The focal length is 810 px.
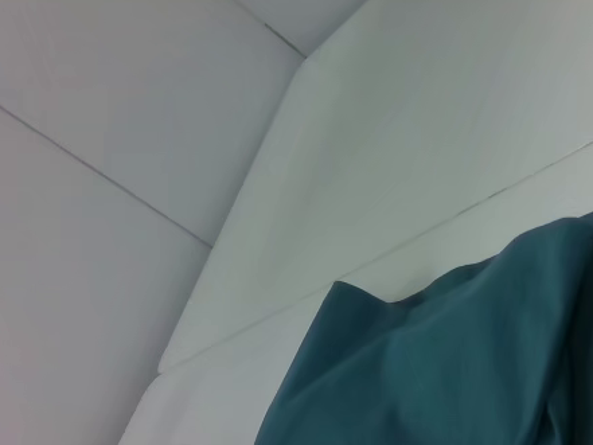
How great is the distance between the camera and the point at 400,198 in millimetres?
684

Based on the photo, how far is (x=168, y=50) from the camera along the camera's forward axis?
1.21 meters

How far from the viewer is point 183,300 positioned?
1101mm

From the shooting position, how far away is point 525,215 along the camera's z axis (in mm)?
503

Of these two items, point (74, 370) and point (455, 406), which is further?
point (74, 370)

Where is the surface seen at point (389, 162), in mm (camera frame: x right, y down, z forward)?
(87, -57, 757)

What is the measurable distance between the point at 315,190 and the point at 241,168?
33.5 centimetres

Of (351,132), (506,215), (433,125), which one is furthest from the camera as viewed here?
(351,132)

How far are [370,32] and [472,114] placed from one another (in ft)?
1.53

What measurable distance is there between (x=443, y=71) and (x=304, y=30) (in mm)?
549

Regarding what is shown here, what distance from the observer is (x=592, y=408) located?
346 millimetres

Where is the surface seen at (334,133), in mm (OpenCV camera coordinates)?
(45, -105, 966)

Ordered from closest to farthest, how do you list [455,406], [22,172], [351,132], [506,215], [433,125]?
[455,406] < [506,215] < [433,125] < [351,132] < [22,172]

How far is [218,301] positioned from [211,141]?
32.8cm

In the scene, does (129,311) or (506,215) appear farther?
(129,311)

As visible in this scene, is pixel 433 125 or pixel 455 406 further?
pixel 433 125

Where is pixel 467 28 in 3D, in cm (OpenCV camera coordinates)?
(16.5, -18.7, 79.1)

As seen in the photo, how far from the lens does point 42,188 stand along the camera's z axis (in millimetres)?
1051

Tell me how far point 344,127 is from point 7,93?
44.6 cm

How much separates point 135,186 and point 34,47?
0.728ft

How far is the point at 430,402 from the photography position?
16.42 inches

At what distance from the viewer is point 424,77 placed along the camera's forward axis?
0.81m

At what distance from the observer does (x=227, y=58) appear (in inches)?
49.63
